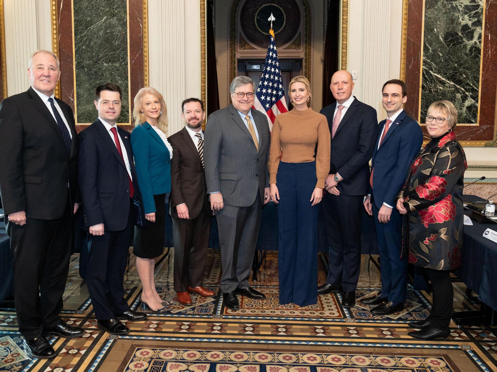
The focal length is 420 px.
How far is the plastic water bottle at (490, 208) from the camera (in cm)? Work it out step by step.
Endpoints: (490, 200), (489, 216)
Real size ≈ 12.3 cm
Apparent size = √((490 − 489)² + (216 − 200)²) = 16 px
Distance from the camera = focal length × real size ÷ apparent size = 420 × 12.3 ÷ 16 = 322.9 cm
